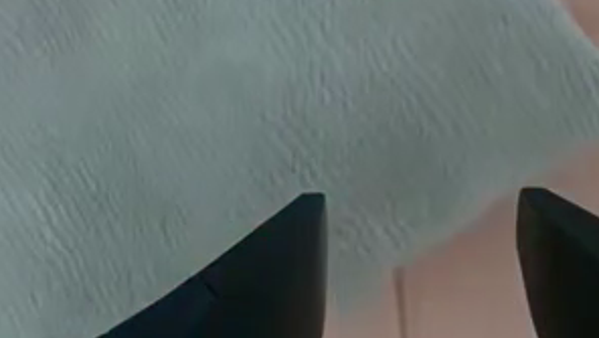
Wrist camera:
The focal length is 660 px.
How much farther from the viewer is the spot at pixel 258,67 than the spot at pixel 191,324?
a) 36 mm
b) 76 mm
b
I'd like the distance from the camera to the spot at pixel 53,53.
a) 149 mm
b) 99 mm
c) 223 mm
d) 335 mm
a
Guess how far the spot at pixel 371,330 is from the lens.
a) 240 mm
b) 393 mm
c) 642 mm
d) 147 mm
d
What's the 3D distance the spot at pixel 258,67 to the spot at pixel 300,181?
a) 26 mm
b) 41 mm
a
